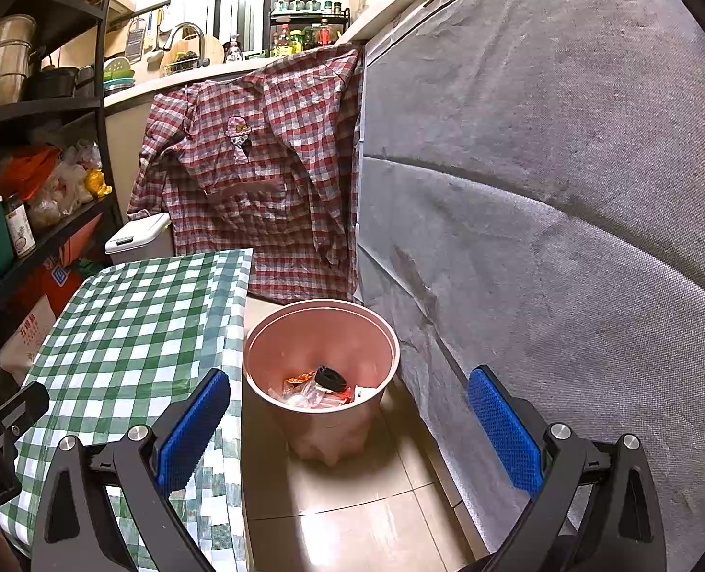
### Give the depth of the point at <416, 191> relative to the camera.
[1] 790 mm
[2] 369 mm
2

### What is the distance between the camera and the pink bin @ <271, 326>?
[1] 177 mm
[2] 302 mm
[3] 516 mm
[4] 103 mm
3

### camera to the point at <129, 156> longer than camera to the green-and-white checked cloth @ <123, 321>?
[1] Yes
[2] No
1

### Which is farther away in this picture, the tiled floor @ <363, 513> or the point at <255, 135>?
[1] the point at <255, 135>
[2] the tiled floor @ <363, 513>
1

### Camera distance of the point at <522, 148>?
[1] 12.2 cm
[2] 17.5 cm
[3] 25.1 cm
2

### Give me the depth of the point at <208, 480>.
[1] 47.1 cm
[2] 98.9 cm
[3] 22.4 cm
3

